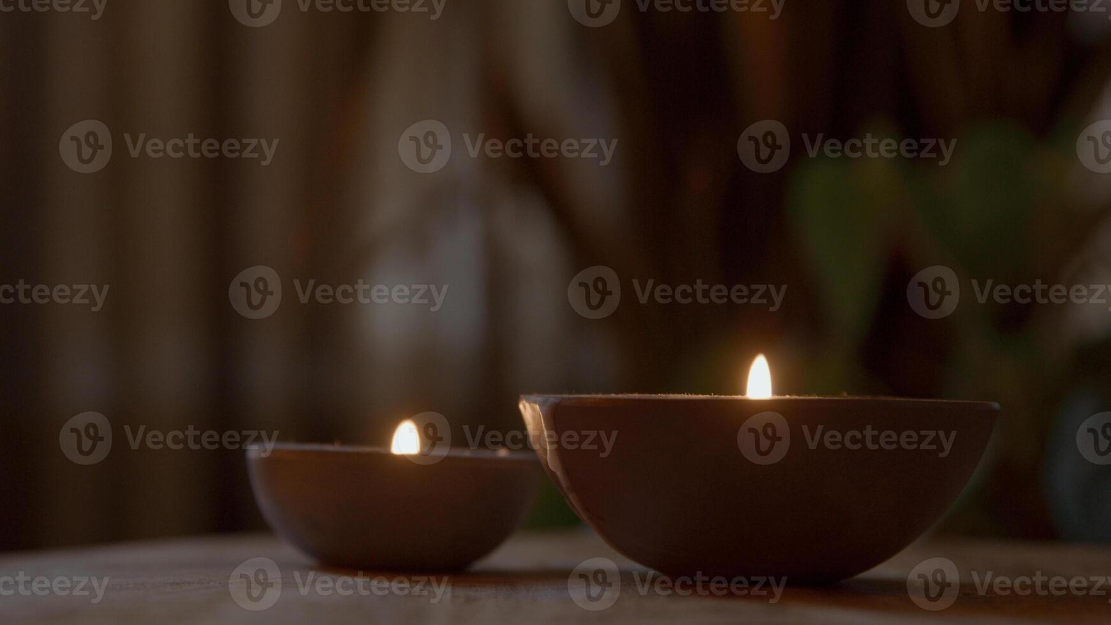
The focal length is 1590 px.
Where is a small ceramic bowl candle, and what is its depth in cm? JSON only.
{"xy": [760, 475], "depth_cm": 39.4}
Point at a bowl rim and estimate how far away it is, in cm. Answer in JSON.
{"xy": [753, 400], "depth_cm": 39.3}
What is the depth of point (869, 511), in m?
0.400
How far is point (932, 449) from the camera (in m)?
0.399
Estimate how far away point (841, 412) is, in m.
0.392
